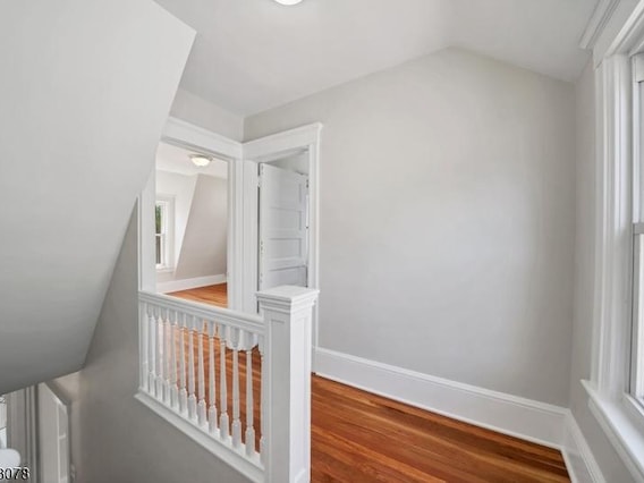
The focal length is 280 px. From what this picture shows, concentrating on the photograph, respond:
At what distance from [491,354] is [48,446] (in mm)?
5722

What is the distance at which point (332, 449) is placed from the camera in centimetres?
158

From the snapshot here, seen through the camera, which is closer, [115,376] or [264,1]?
[264,1]

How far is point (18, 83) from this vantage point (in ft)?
4.17

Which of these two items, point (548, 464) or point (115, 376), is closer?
point (548, 464)

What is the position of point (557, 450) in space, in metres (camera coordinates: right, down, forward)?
(1.33, 1.18, 1.51)

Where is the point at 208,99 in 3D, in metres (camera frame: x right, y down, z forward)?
(-1.05, -1.32, 2.59)

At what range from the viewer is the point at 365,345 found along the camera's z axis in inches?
85.8

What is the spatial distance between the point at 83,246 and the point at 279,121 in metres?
1.88

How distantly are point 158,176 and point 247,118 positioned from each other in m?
3.40

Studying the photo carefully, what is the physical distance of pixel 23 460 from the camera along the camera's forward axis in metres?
4.11

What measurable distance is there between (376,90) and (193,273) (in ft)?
18.3

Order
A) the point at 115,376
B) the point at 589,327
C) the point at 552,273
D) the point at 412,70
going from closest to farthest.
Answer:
1. the point at 589,327
2. the point at 552,273
3. the point at 412,70
4. the point at 115,376

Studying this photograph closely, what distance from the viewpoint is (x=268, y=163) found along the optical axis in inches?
125

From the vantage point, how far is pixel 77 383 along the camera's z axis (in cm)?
297

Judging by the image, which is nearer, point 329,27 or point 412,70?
point 329,27

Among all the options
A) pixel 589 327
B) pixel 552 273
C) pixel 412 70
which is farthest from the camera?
pixel 412 70

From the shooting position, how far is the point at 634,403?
97 cm

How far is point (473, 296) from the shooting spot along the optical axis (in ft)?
5.79

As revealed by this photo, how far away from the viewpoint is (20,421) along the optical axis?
407 centimetres

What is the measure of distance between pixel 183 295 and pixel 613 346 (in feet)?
19.4

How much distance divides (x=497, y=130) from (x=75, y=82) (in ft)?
7.58

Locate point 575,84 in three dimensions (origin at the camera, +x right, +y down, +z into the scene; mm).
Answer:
(1375, -851, 1445)
